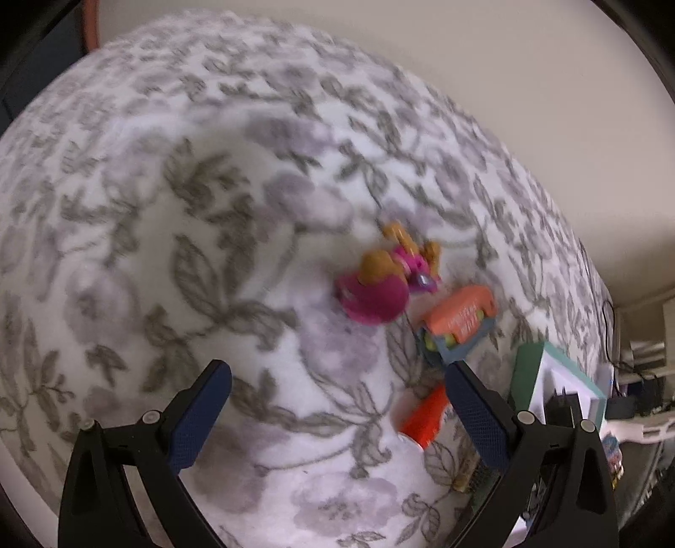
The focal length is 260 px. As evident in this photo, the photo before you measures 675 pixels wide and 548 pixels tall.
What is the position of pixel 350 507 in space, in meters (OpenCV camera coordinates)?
(0.009, 0.139, 0.123)

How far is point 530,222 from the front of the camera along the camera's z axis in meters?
0.255

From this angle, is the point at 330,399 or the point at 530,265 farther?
the point at 530,265

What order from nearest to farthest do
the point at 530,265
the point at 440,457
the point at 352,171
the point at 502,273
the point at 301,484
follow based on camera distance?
the point at 301,484, the point at 440,457, the point at 352,171, the point at 502,273, the point at 530,265

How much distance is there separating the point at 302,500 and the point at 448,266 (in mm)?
195

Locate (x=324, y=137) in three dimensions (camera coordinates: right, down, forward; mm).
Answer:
(-10, -126, 187)

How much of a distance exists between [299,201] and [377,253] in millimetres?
71

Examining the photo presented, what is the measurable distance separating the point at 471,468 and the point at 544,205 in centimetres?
37.3

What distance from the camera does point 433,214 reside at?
0.649ft

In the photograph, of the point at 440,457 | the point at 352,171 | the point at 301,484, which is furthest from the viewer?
the point at 352,171

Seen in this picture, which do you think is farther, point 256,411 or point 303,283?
point 303,283

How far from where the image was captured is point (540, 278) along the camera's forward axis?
0.759 feet

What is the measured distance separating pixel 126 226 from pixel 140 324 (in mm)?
68

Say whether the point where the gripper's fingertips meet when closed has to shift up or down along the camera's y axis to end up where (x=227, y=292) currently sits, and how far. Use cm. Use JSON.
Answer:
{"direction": "up", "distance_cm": 3.3}

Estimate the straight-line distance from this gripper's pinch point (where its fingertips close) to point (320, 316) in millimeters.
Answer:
29

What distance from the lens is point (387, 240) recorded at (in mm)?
179

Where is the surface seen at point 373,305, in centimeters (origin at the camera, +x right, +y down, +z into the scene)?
(1.9, 0.8, 13.2)

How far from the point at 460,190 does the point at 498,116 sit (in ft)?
0.725

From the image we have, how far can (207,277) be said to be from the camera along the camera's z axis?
0.137m

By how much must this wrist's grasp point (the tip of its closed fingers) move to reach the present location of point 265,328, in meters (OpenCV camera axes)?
(-0.039, -0.013, 0.010)

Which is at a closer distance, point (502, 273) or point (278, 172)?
point (278, 172)

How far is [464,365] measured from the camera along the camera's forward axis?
3.78 inches

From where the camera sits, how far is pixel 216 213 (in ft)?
0.485

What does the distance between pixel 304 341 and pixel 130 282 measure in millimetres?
114

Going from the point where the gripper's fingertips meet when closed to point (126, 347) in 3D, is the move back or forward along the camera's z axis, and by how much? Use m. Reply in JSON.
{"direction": "back", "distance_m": 0.019}

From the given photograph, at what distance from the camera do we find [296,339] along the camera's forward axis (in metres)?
0.144

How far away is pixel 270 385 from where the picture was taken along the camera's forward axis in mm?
133
